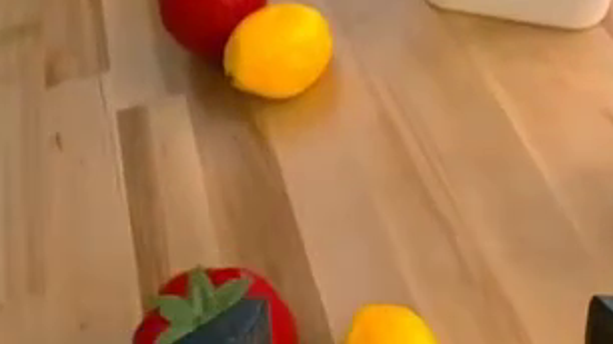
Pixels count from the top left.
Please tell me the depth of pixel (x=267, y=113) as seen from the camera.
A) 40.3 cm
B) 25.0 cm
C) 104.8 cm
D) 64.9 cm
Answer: A
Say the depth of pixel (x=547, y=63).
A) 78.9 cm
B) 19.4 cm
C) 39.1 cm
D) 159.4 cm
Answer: C
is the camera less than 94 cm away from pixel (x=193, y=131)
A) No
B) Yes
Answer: B
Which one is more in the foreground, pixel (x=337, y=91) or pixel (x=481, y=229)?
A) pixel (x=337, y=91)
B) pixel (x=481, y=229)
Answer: B
